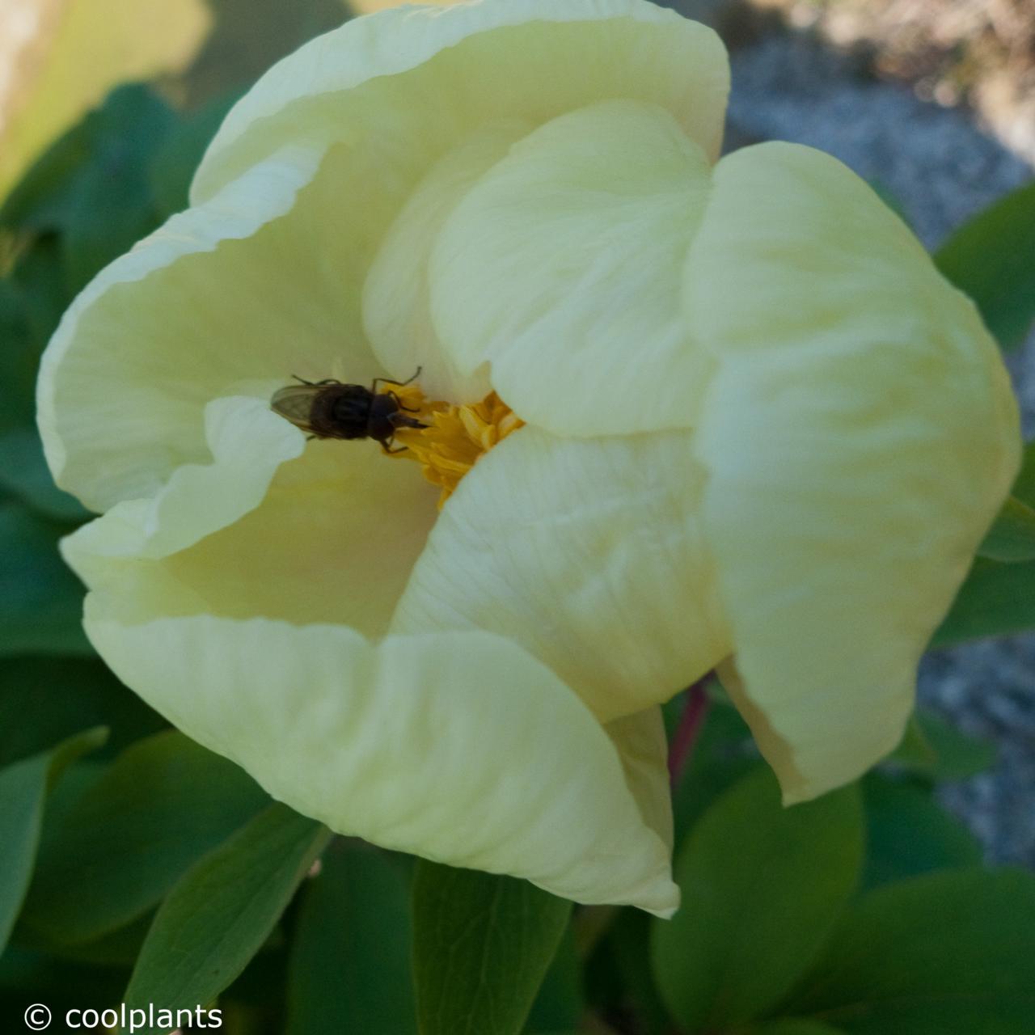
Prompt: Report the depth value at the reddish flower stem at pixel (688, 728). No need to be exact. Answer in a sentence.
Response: The reddish flower stem at pixel (688, 728) appears at a camera distance of 17 cm.

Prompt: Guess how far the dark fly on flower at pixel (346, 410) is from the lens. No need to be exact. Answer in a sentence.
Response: The range from the camera to the dark fly on flower at pixel (346, 410) is 14 cm.

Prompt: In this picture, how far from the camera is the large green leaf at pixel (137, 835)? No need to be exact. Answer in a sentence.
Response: The camera is separated from the large green leaf at pixel (137, 835) by 16 cm.

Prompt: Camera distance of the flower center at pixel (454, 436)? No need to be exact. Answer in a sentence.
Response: Relative to the camera, the flower center at pixel (454, 436) sits at a depth of 14 cm.

